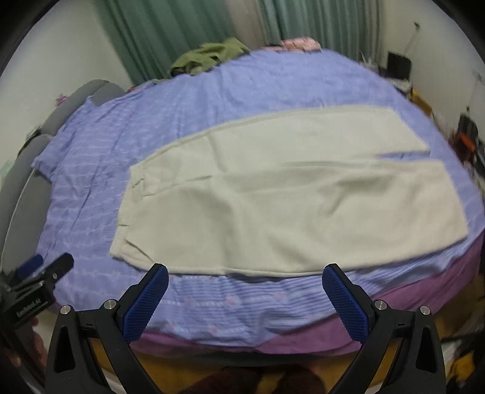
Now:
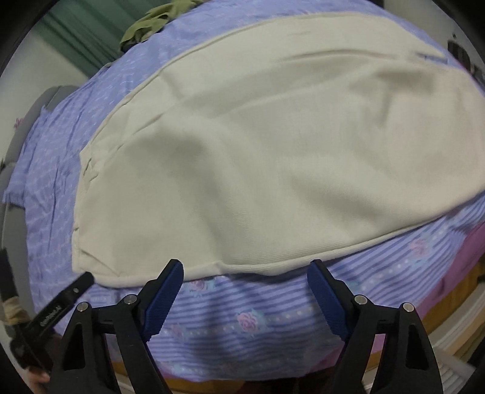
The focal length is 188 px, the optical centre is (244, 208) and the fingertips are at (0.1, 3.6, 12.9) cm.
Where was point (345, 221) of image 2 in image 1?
[289, 260]
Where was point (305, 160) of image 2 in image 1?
[278, 228]
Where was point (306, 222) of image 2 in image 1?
[270, 256]
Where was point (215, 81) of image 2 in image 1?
[244, 164]
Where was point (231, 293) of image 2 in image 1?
[227, 285]
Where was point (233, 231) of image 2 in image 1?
[236, 253]
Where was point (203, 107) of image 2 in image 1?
[235, 184]
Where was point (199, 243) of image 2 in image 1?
[215, 256]
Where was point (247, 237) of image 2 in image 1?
[242, 257]
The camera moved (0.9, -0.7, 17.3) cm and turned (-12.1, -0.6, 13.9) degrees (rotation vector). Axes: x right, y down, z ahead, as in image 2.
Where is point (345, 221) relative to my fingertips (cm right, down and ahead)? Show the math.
Match in image 1: (289, 260)
Lens distortion: too large to triangulate
Depth: about 13.2 cm
Right of the camera: about 7.9 cm
Down from the camera: about 1.0 cm
Offset = (right, down, depth) - fingertips = (7.9, 1.0, 13.2) - (0.1, 3.6, 12.9) = (7.8, -2.6, 0.3) cm
Would closing now pinch that exact spot? no
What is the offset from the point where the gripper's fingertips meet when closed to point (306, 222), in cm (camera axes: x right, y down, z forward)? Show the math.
Match in image 1: (270, 256)
Lens distortion: small
Corrected for the turn = (270, 256) rotated by (12.1, 0.6, -13.9) degrees = (277, 208)
Disparity in x = 277 - 306 = -29 px
Pixels from centre = 277 - 244 = 33 px
Depth = (focal length * move right - pixels from centre * move ahead) / disparity = (188 * 0.9 - 33 * 17.3) / (-29) = (169.2 - 570.9) / (-29) = -401.7 / (-29) = 13.9 cm
Right of the camera = (x - centre x) * depth / focal length = (306 - 244) * 13.9 / 188 = 4.6 cm
Down from the camera = (y - centre y) * depth / focal length = (222 - 208) * 13.9 / 188 = 1.0 cm
Offset = (right, down, depth) - fingertips = (4.6, 1.0, 13.9) - (0.1, 3.6, 12.9) = (4.5, -2.6, 1.0) cm
Would closing now pinch that exact spot? no
